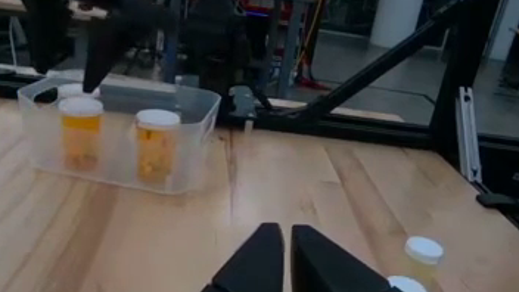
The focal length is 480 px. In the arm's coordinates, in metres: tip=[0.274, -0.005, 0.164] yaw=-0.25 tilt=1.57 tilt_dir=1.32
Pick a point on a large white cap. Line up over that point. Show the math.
Large white cap: pixel (425, 249)
Going straight down, the gripper lands: below the image
Error right in the image ≈ 0.138 m
Error up in the image ≈ 0.221 m
Image right, in the arm's axes = (cos(yaw), sin(yaw)) = (cos(-0.25), sin(-0.25)) = (0.969, -0.247)
Image up, in the arm's axes = (-sin(yaw), cos(yaw)) = (0.247, 0.969)
Move = error right × image right + error up × image up = 0.138 × (0.969, -0.247) + 0.221 × (0.247, 0.969) = (0.188, 0.180) m
New position = tip + move = (0.274, -0.005) + (0.188, 0.180) = (0.462, 0.175) m
Distance to move = √(0.188² + 0.180²) = 0.260 m
Lined up before moving (within 0.02 m)? 0.260 ≥ 0.02, so no
